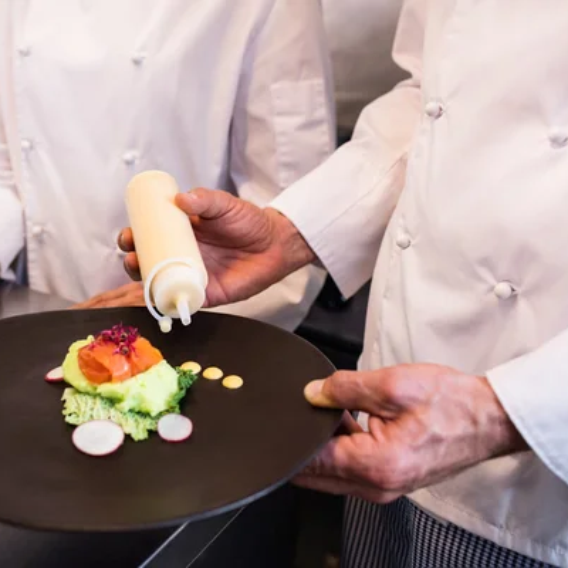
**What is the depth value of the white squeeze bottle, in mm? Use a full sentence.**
The picture puts the white squeeze bottle at a depth of 910 millimetres.

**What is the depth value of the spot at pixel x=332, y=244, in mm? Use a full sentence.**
The picture puts the spot at pixel x=332, y=244 at a depth of 1101 millimetres.

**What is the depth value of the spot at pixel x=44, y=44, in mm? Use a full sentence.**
The picture puts the spot at pixel x=44, y=44 at a depth of 1226 millimetres.

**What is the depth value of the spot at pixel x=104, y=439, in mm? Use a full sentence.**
The picture puts the spot at pixel x=104, y=439 at a depth of 825 millimetres.

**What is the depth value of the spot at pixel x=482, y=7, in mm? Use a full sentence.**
The picture puts the spot at pixel x=482, y=7 at a depth of 953 millimetres.

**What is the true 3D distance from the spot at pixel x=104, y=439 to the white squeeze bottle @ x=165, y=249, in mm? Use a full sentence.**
The straight-line distance between the spot at pixel x=104, y=439 and the white squeeze bottle @ x=165, y=249 is 175 millimetres.

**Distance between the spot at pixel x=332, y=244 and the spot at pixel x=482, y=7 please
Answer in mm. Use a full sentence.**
In the real scene, the spot at pixel x=332, y=244 and the spot at pixel x=482, y=7 are separated by 271 millimetres, point to point.

